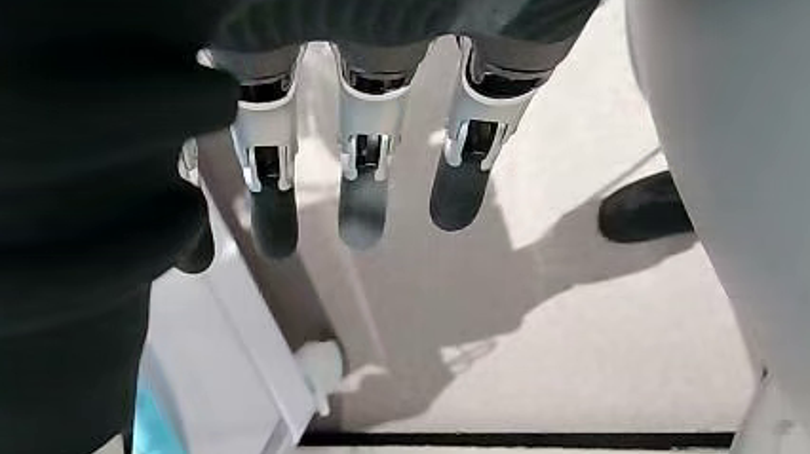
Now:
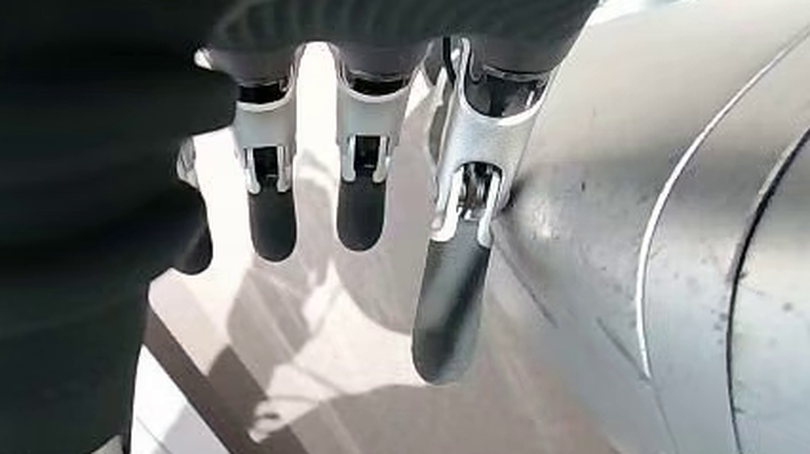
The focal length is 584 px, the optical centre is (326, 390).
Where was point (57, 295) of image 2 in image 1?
on the gripper
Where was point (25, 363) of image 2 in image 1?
on the gripper
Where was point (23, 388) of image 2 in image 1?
on the gripper
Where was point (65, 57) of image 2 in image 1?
on the gripper
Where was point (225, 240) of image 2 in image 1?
out of view
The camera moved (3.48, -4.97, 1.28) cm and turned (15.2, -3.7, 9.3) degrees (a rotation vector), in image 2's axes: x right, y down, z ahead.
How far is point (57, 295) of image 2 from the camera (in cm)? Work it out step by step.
Match in image 1: it moves with the camera, so can't triangulate
Depth by eye ≈ 5.0 cm
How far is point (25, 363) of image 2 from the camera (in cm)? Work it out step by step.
Match in image 1: it moves with the camera, so can't triangulate
Depth by eye ≈ 5.3 cm
